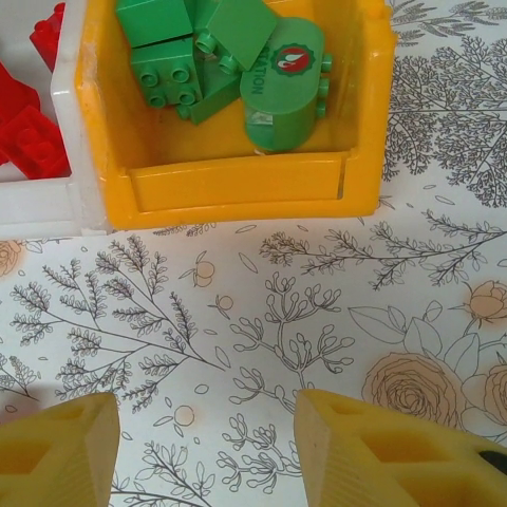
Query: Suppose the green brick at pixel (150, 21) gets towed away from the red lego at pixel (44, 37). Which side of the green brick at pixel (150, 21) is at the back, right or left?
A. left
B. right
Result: A. left
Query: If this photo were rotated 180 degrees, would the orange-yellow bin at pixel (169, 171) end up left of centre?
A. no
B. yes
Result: A. no
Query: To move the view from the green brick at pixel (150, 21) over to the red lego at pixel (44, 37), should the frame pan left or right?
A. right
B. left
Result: B. left
